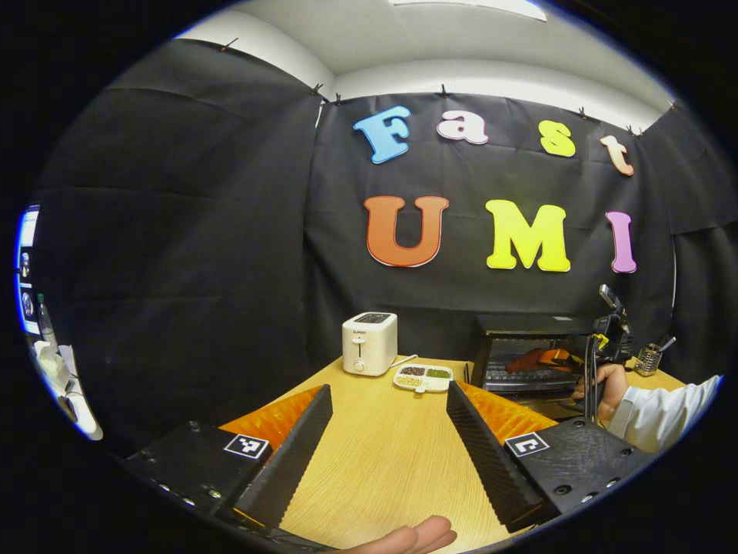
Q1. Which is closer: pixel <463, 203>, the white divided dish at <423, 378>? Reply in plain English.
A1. Pixel <463, 203> and the white divided dish at <423, 378> differ in depth, and the closer of them is the white divided dish at <423, 378>.

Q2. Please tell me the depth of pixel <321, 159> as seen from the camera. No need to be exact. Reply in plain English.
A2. Looking through the camera, pixel <321, 159> is about 91 cm away.

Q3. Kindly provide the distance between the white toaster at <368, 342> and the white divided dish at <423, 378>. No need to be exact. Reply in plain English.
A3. Between the white toaster at <368, 342> and the white divided dish at <423, 378>, the distance is 18 cm.

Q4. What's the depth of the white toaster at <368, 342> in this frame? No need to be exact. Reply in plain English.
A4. Relative to the camera, the white toaster at <368, 342> sits at a depth of 60 cm.

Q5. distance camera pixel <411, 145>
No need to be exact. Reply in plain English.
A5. The distance between the lens and pixel <411, 145> is 87 cm.

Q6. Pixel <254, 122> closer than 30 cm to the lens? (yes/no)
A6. No

